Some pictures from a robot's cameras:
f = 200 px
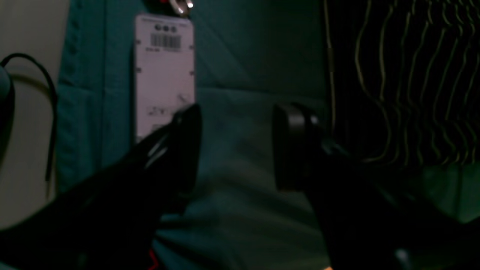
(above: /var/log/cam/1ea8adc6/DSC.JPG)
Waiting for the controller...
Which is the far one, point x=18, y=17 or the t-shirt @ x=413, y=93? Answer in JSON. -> {"result": "t-shirt @ x=413, y=93"}
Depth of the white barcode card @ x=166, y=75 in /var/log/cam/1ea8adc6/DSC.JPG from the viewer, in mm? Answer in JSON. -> {"result_mm": 166}
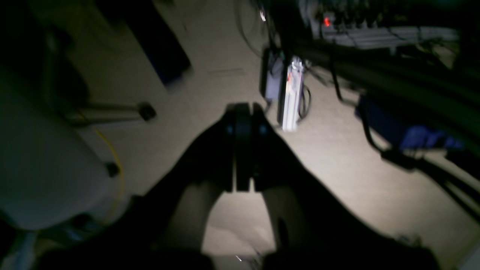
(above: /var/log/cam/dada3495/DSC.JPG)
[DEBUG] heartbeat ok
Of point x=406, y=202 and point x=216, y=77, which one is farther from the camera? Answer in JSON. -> {"result": "point x=406, y=202"}
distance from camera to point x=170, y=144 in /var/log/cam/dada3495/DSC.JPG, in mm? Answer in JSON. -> {"result_mm": 977}
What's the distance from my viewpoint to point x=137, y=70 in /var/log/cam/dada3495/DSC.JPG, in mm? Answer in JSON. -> {"result_mm": 803}
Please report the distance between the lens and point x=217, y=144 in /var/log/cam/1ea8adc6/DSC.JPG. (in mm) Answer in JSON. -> {"result_mm": 190}
